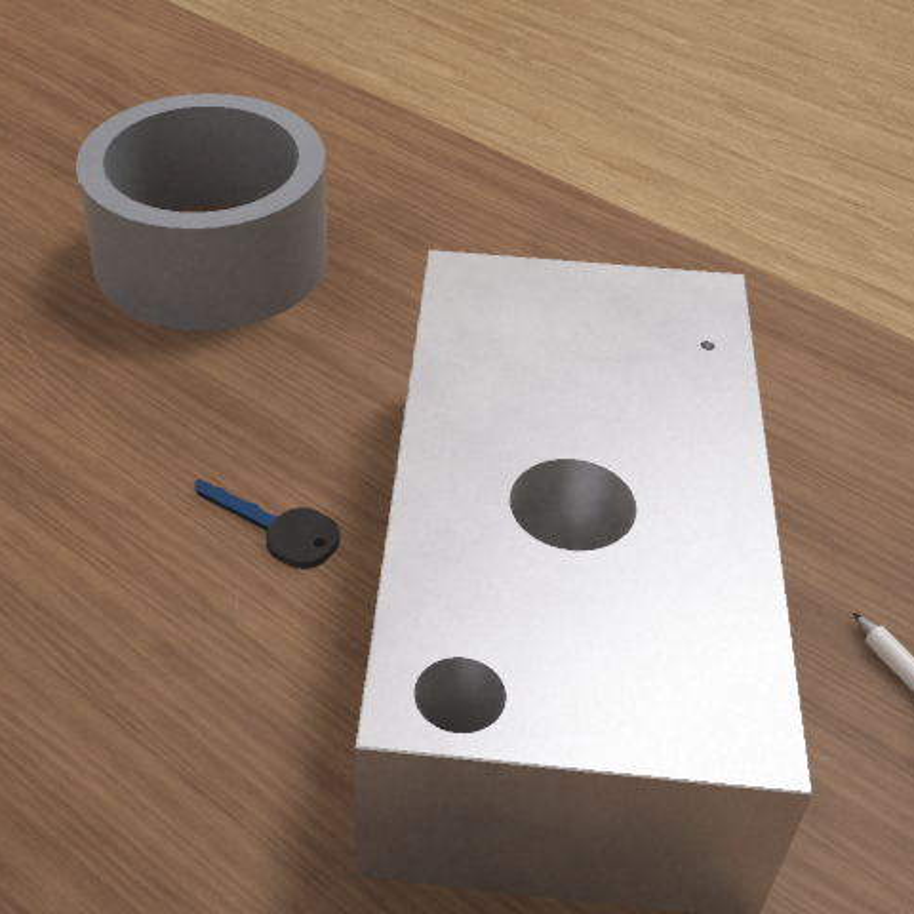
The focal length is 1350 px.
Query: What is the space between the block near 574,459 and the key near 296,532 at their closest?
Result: 2.0 cm.
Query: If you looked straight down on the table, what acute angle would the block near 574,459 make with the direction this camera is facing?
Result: 1 deg.
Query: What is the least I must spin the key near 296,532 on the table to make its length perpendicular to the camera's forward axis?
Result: 31 deg.
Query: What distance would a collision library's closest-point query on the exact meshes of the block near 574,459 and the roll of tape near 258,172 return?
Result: 6.9 cm.
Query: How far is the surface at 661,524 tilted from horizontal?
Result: 0 deg.
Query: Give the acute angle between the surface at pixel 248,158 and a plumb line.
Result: 0 deg.
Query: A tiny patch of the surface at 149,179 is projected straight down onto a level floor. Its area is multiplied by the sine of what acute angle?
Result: 0 deg.
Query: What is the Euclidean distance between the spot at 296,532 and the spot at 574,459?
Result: 10.4 cm.
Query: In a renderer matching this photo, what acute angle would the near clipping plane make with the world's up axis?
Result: 44 deg.
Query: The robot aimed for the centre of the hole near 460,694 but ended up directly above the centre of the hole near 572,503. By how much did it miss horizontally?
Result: 7.3 cm.
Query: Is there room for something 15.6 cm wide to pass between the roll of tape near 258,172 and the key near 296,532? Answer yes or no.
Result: No.
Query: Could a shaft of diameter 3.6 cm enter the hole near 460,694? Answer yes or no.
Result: No.
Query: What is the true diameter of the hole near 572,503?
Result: 3.6 cm.
